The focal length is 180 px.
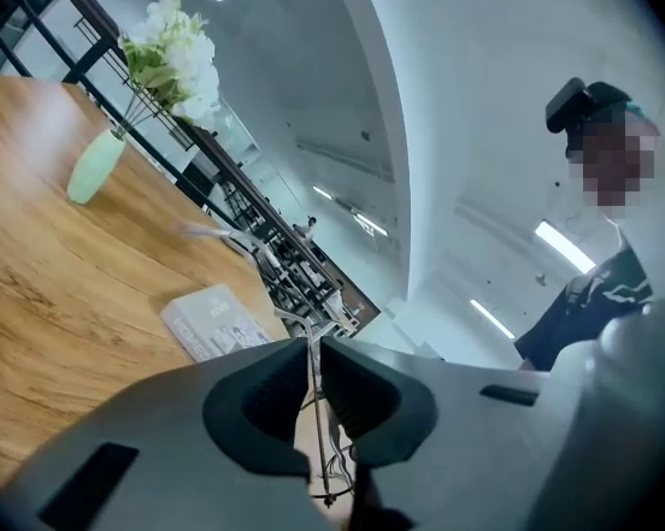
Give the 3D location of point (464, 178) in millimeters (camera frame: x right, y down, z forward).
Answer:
(1998, -1245, 2269)

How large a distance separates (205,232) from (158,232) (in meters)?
0.230

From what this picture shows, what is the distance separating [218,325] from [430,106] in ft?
6.223

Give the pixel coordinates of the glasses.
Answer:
[321, 424]

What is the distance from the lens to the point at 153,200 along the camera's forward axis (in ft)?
1.068

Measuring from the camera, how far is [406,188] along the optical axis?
1.661m

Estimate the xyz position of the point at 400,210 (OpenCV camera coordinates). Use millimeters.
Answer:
(808, -640, 2042)

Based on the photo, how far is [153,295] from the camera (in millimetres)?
202

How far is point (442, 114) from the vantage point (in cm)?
122.7

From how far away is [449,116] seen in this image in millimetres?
1283

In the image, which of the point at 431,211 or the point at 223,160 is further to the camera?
the point at 431,211

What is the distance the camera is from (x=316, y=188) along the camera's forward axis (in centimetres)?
502.6

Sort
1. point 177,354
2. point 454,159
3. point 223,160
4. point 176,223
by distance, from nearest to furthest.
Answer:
point 177,354 → point 176,223 → point 223,160 → point 454,159

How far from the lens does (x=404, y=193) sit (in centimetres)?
175.0

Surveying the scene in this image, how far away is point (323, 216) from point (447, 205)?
11.143 ft

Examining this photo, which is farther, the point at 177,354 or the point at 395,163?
the point at 395,163

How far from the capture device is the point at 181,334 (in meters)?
0.201

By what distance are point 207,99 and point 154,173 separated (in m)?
0.522
